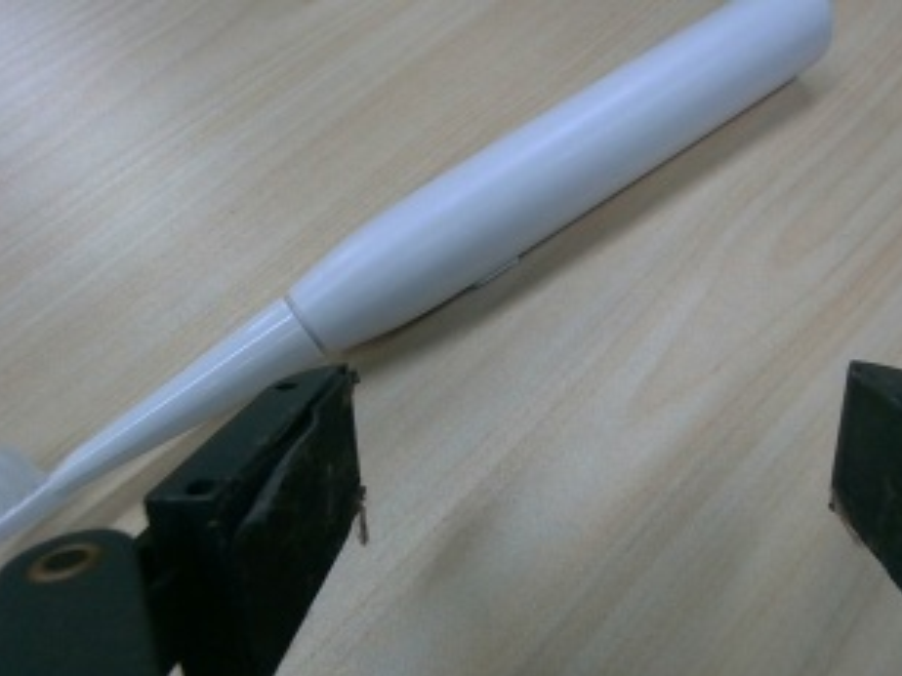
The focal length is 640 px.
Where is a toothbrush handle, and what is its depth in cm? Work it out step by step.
Location: (554, 168)
Opposite edges: (537, 119), (593, 205)
Span in the image = √((593 − 537)² + (205 − 119)²) = 103 px
True span ≈ 2.4 cm
Depth = focal length × true span / span in the image = 640 × 2.4 / 103 = 14.9 cm
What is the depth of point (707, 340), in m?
0.140
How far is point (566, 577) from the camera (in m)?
0.116
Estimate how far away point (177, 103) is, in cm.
19.8
